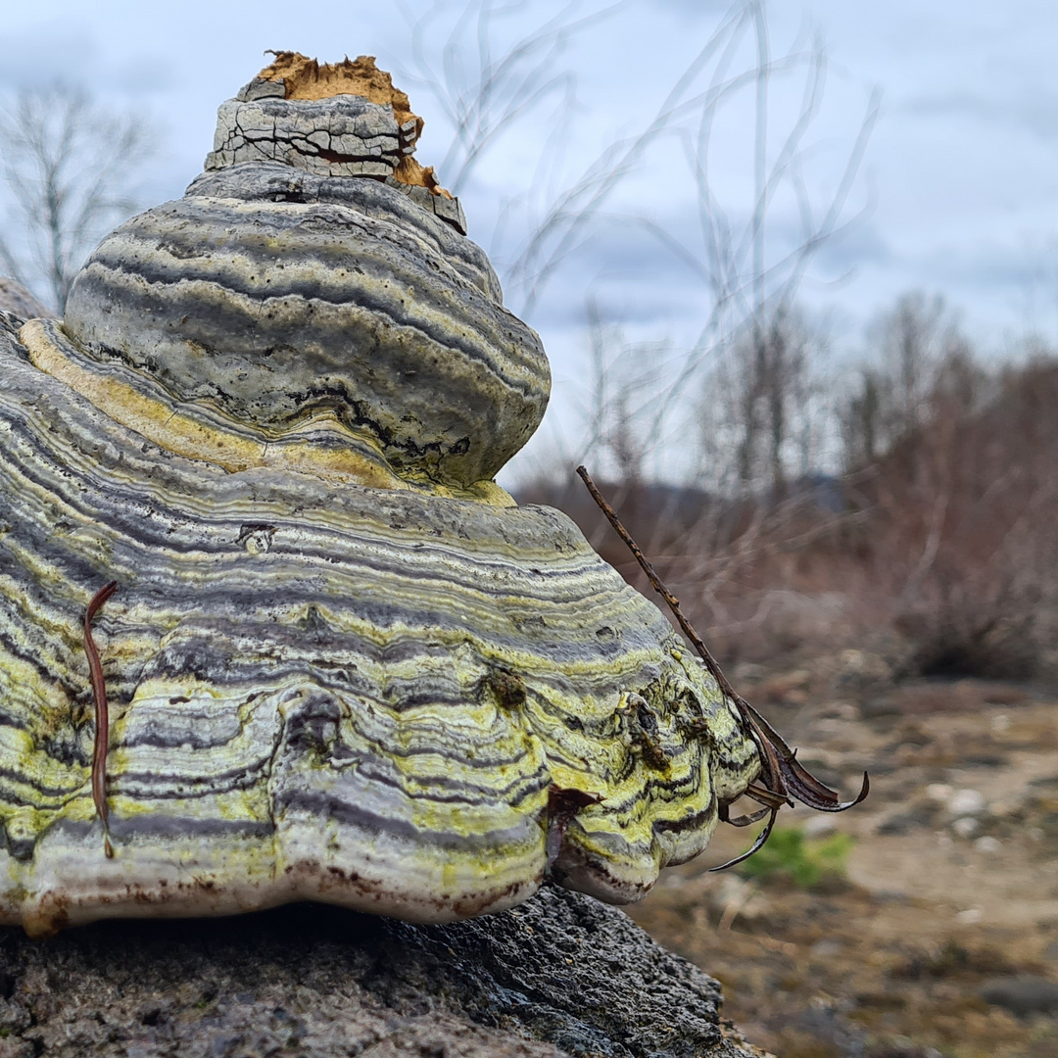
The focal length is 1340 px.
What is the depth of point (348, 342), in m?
0.21
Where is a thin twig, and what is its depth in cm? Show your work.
Pixel: (770, 744)
Opposite edges: (587, 471), (817, 809)
Size in pixels = √((817 − 587)² + (809 − 471)²) = 409 px
Real size ≈ 6.8 cm
Distance from the camera = focal length × real size ÷ size in pixels = 1340 × 6.8 ÷ 409 = 22.3 cm
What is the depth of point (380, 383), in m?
0.21
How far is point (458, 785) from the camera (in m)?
0.17
